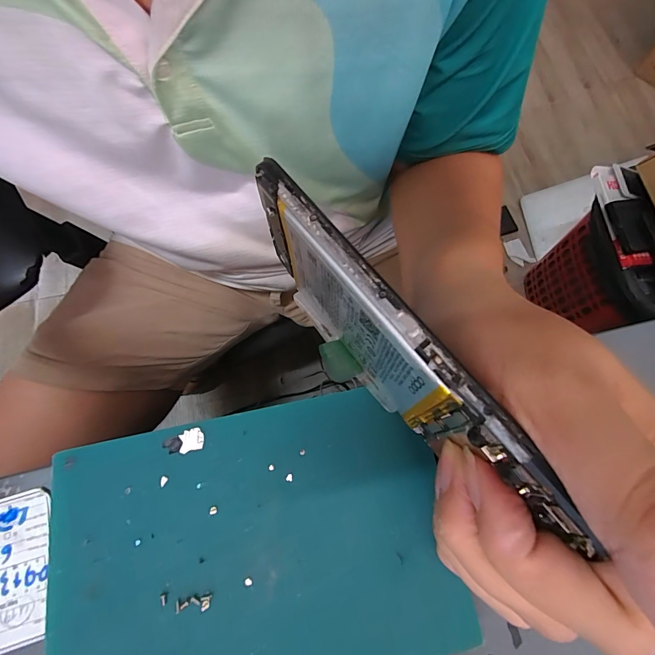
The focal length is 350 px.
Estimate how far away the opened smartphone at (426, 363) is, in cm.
13.9
